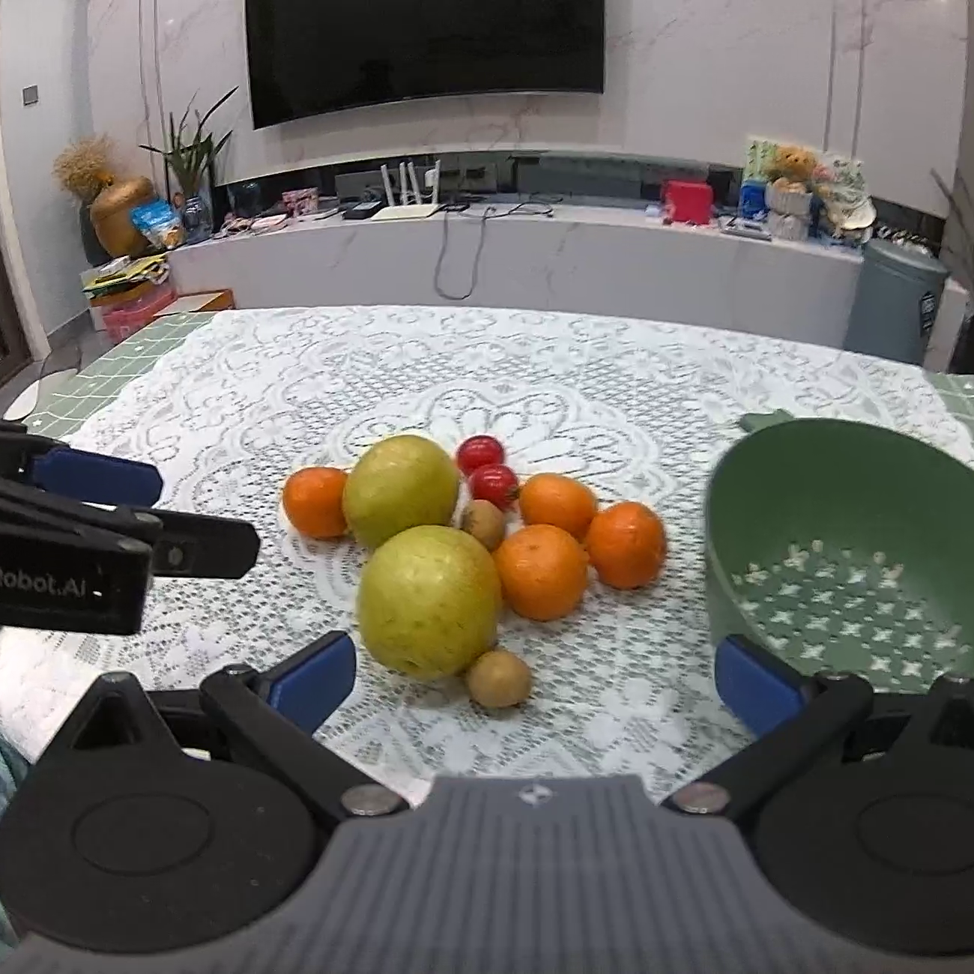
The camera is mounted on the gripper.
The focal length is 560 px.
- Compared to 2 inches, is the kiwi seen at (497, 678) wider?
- No
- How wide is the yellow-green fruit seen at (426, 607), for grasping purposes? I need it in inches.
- Somewhere near 2.4 inches.
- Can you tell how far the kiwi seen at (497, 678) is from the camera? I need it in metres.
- 0.230 metres.
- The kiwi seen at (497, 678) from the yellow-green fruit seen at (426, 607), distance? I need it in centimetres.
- Around 4.4 centimetres.
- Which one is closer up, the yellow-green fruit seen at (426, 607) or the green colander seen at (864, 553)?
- The yellow-green fruit is in front.
